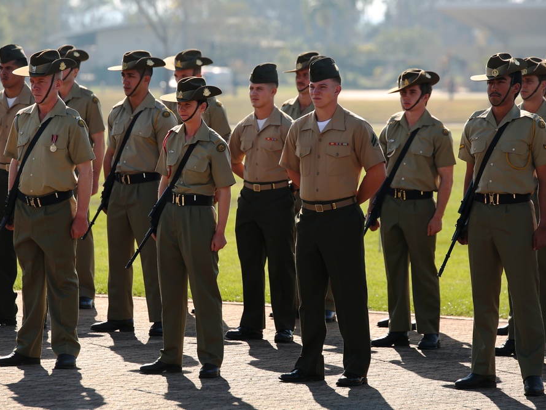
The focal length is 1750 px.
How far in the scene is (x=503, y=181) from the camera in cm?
1207

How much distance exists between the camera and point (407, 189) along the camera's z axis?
48.8ft

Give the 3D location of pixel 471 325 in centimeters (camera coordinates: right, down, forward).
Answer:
(185, 112, 1630)

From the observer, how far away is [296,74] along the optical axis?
17.9 metres

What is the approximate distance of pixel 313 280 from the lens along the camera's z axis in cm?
1239

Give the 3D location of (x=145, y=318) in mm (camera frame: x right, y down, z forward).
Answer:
(-1204, 1076, 16538)

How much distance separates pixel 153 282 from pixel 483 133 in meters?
4.11

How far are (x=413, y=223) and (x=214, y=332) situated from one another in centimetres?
286

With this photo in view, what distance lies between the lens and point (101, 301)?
59.1ft

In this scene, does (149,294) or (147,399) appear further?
(149,294)

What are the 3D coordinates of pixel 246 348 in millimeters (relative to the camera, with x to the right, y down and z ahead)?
(-220, 1190, 14517)

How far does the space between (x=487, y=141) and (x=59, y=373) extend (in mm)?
3471

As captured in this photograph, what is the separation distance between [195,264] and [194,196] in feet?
1.61

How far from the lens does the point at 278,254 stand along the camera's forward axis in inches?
603

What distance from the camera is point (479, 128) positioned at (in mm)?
12523

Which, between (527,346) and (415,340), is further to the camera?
(415,340)

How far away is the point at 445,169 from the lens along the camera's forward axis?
14.8 metres

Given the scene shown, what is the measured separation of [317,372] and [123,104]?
437cm

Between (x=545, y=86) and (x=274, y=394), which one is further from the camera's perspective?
(x=545, y=86)

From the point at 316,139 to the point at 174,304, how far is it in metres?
1.61

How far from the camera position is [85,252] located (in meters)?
17.3
